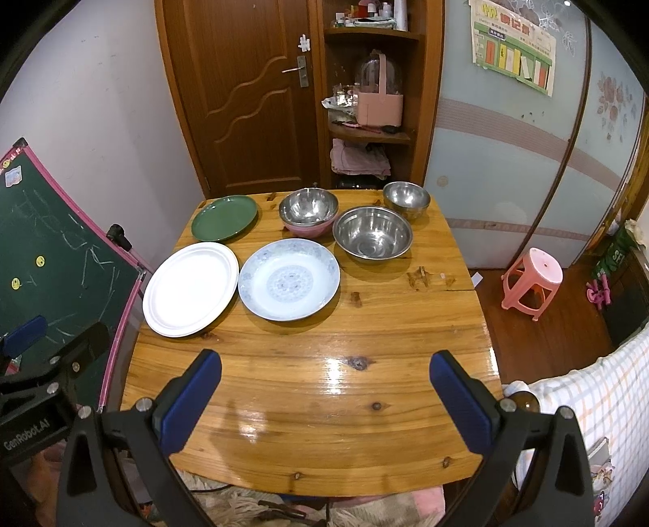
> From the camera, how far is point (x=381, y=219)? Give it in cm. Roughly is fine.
~50 centimeters
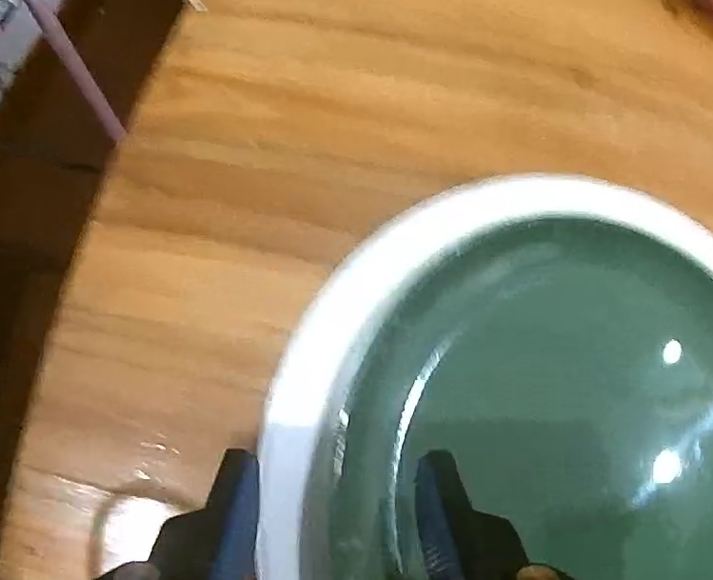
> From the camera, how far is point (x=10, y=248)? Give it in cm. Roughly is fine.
~88 centimeters
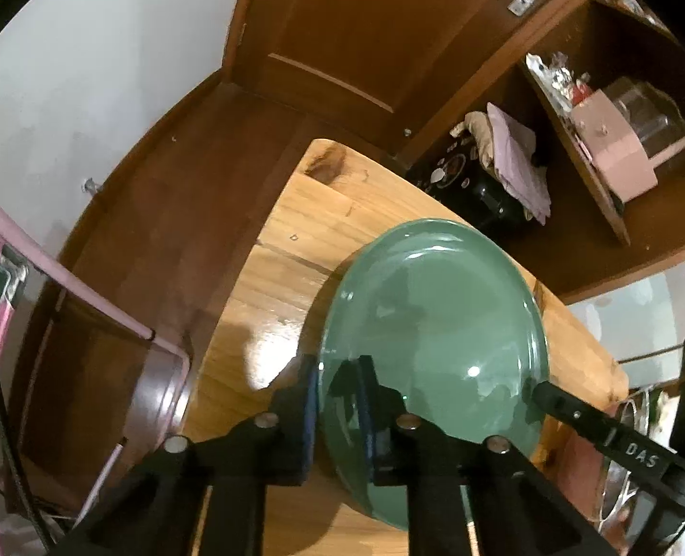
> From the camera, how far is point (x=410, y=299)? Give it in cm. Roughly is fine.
~15 centimeters
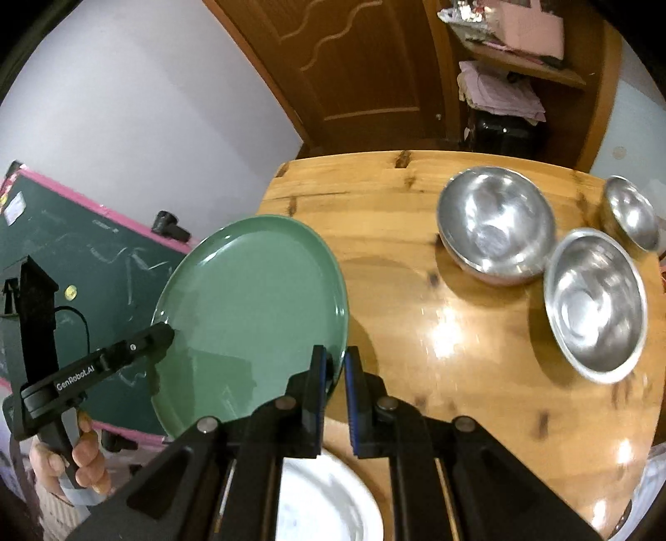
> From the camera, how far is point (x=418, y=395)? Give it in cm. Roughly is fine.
~22 centimeters
